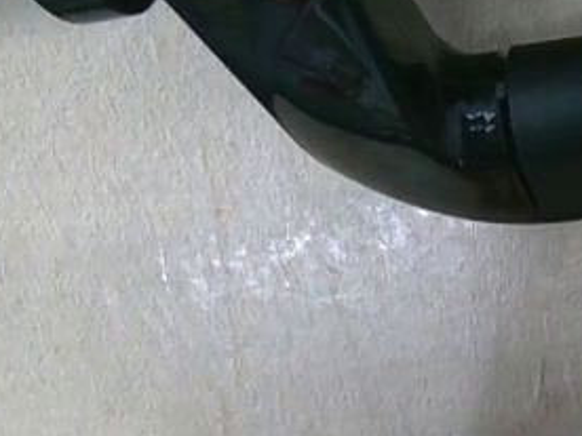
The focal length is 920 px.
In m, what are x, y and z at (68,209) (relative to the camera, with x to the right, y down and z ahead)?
(-0.033, -0.001, 0.157)

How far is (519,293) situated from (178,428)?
2.66 inches

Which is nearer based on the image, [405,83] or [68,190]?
[405,83]

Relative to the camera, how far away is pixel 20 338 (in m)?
0.171

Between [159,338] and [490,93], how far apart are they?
0.265ft

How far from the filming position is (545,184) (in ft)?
0.347

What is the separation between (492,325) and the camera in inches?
5.48

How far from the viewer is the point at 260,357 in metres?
0.156

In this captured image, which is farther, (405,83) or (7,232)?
(7,232)

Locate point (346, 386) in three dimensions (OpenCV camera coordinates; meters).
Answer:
(0.009, 0.028, 0.153)

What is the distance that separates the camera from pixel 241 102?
139 mm

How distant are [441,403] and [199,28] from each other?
0.080m

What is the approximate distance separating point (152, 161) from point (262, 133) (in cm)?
1.8

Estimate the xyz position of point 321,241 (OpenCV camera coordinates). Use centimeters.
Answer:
(0.5, 0.4, 14.4)

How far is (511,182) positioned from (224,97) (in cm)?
4.9

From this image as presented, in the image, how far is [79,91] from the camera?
14.7cm

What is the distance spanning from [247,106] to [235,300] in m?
0.033

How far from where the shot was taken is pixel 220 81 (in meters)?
0.139

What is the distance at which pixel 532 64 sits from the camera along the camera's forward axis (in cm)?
10.1

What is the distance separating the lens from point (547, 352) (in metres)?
0.138
